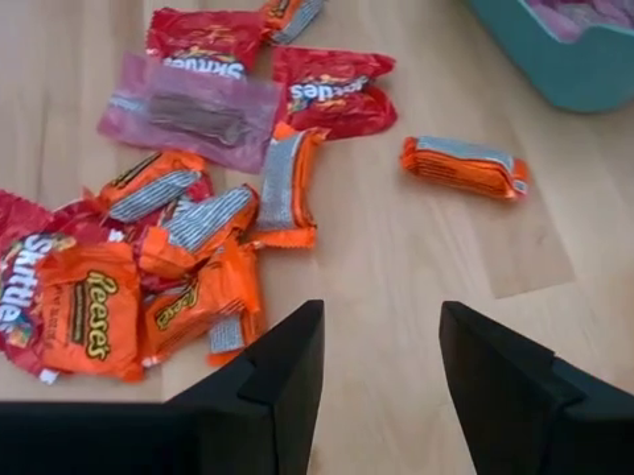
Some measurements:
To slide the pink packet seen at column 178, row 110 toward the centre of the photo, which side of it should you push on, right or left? Left.
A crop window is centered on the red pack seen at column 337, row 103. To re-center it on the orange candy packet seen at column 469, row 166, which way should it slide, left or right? Right.
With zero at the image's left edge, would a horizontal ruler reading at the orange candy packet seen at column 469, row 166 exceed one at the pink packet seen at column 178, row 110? Yes.
